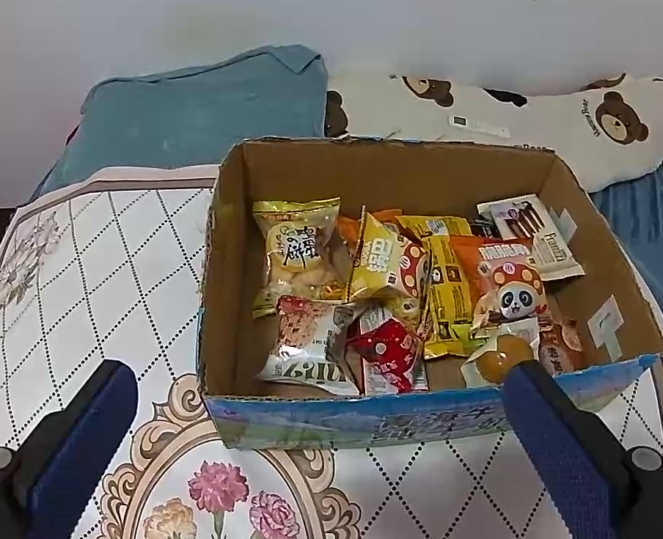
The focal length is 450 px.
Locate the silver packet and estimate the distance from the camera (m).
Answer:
[316, 350], 0.339 m

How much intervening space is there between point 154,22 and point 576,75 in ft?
3.957

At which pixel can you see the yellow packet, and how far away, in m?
[298, 243], 0.398 m

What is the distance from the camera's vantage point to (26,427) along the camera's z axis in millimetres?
324

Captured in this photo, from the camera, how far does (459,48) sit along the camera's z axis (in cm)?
107.1

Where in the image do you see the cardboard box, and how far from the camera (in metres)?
(411, 247), 0.370 metres

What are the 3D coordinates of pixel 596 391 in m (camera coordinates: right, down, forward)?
(0.204, 0.098, 0.295)

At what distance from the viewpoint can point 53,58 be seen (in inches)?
42.05

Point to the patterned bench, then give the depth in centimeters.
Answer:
(36, 321), 38.9 centimeters

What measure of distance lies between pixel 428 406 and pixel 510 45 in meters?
1.122

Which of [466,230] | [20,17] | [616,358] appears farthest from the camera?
[20,17]

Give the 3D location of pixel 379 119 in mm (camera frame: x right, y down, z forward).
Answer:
(120, -367, 1064)

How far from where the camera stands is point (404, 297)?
0.361 meters

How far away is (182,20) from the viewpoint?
3.349 feet

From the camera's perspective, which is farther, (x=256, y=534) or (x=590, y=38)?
(x=590, y=38)

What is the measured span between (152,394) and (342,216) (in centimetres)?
25.1

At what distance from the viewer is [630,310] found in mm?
320

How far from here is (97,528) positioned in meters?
0.286

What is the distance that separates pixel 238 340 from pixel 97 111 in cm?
107.8

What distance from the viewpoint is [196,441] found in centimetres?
33.7

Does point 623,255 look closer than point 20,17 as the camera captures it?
Yes
